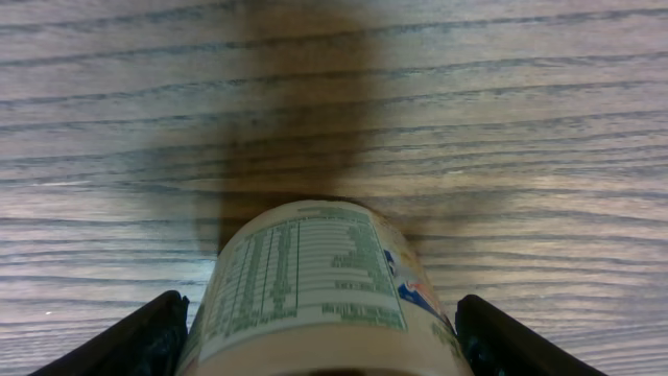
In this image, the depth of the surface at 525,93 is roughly 9.5 centimeters.
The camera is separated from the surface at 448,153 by 10.1 centimeters.
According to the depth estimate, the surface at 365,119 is 9.5 centimeters from the camera.
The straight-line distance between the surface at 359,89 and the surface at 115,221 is 8.3 centimeters.
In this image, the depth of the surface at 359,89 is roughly 9.2 centimeters.
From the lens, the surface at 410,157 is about 10.1 centimeters away.
